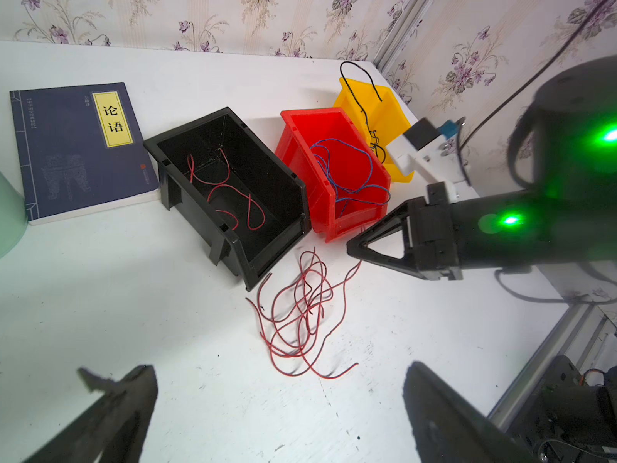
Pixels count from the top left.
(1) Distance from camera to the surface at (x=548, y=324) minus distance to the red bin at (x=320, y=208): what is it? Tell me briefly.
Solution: By about 6.3 inches.
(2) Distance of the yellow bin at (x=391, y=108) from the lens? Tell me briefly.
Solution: 20.3 inches.
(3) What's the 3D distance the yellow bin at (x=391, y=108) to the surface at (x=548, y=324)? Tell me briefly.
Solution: They're about 18.3 inches apart.
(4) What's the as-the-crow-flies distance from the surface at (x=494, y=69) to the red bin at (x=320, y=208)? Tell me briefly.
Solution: Approximately 23.4 inches.
